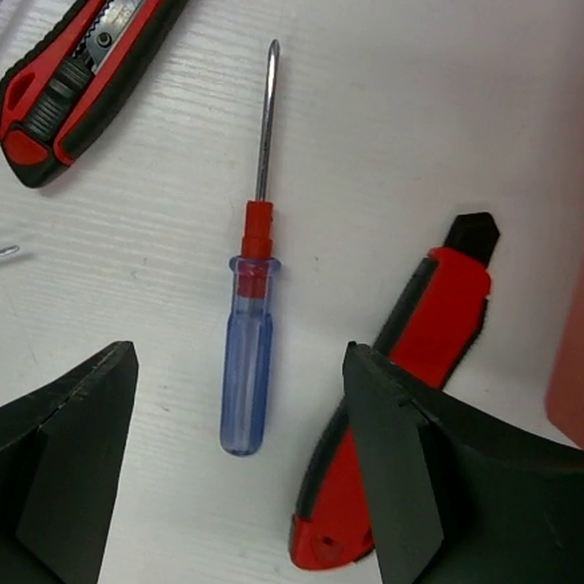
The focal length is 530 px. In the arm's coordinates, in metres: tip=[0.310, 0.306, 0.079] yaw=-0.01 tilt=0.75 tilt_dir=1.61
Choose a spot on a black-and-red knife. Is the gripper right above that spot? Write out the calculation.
Black-and-red knife: pixel (434, 324)
Spot straight below the gripper: (245, 318)
Gap right in the image ≈ 0.072 m
Gap up in the image ≈ -0.002 m
Image right, in the arm's axes = (cos(yaw), sin(yaw)) = (cos(-0.01), sin(-0.01)) = (1.000, -0.010)
Image up, in the arm's axes = (-sin(yaw), cos(yaw)) = (0.010, 1.000)
Move = gap right × image right + gap up × image up = 0.072 × (1.000, -0.010) + (-0.002) × (0.010, 1.000) = (0.072, -0.003) m
Target = tip + move = (0.310, 0.306) + (0.072, -0.003) = (0.382, 0.303) m
Distance to move = √(0.072² + (-0.003)²) = 0.072 m
Lined up (within 0.02 m)? 0.072 ≥ 0.02, so no
